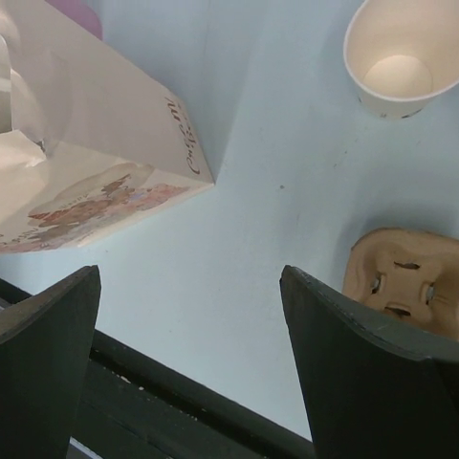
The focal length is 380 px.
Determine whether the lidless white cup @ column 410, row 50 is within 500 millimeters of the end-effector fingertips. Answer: Yes.
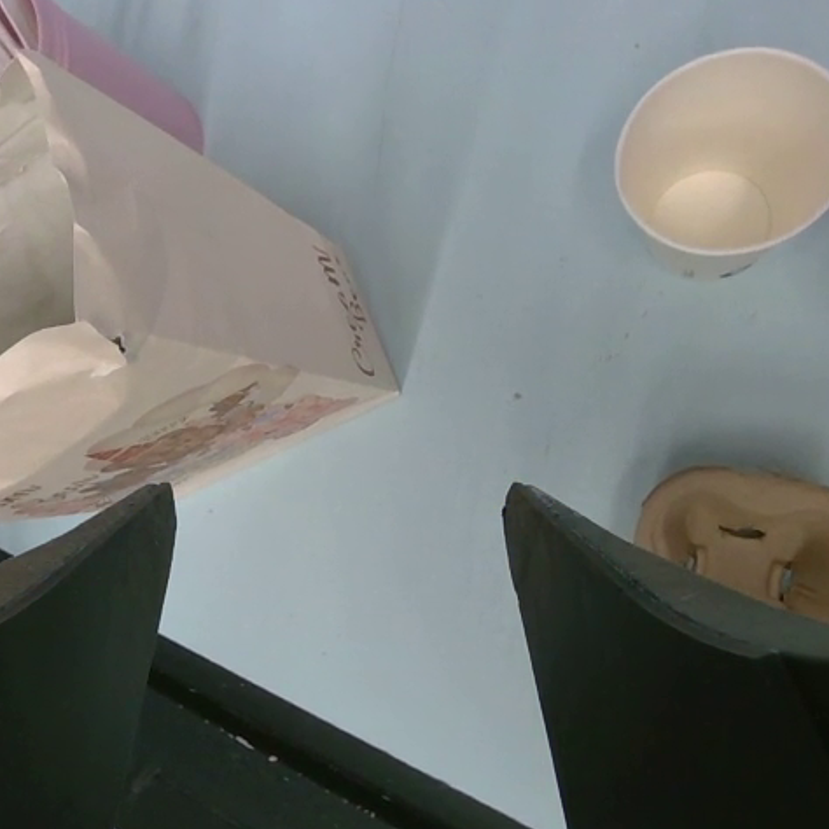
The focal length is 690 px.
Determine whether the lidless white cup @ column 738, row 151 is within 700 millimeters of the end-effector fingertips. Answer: Yes.
